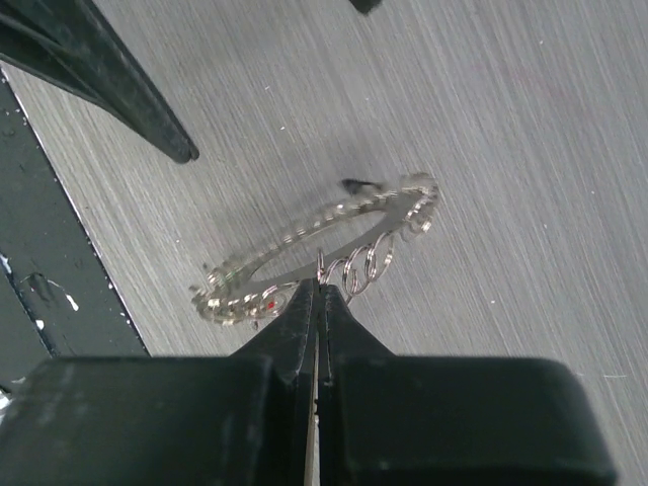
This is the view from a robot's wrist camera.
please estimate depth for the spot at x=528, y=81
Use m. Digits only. 0.370
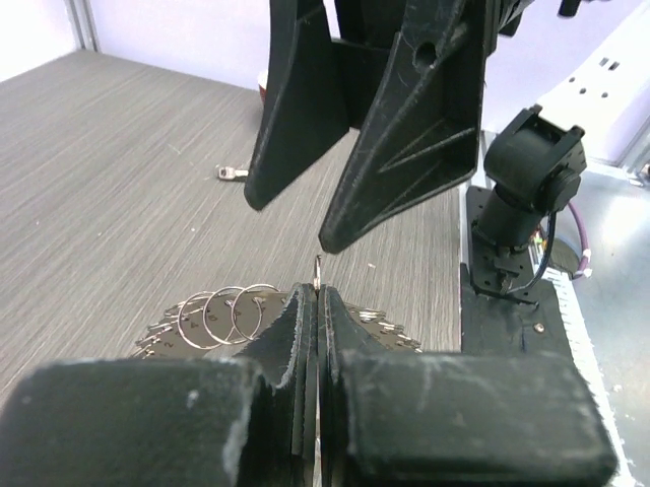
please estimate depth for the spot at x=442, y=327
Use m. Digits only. 0.376
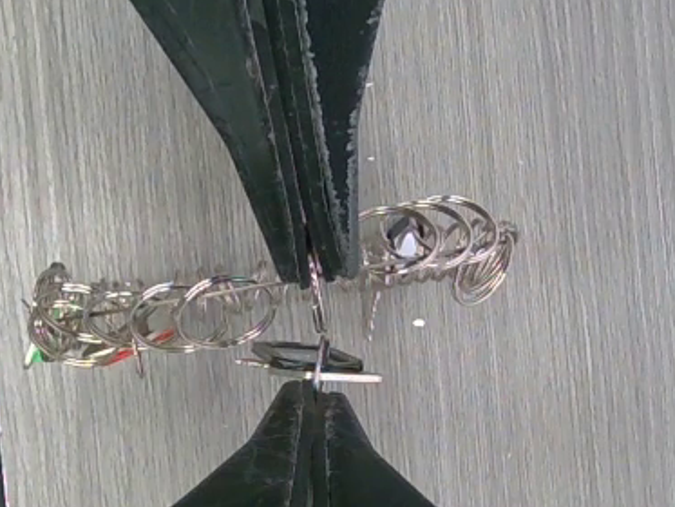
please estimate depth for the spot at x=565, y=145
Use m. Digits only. 0.365
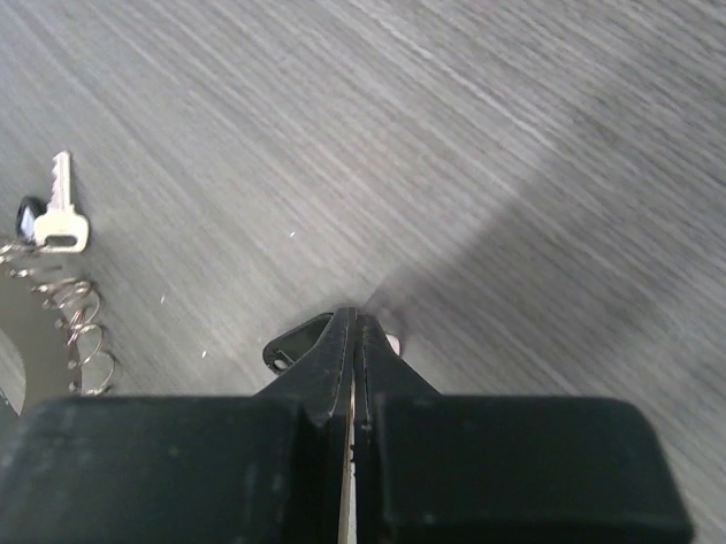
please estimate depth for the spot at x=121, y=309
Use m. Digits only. 0.233
